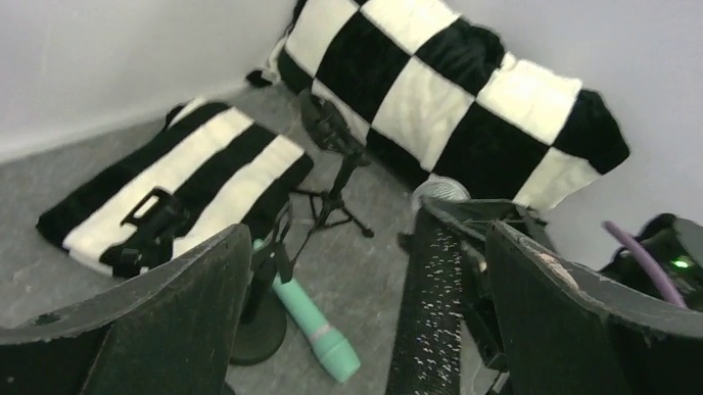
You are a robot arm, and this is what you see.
### L/R offset to the glitter-black microphone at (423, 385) from the tips in cm? A rough figure will do. Spell it out.
right by three centimetres

### In this picture, how far from the camera is the glitter-black microphone in cm? A rough figure will do. Spell it out.
twenty-two centimetres

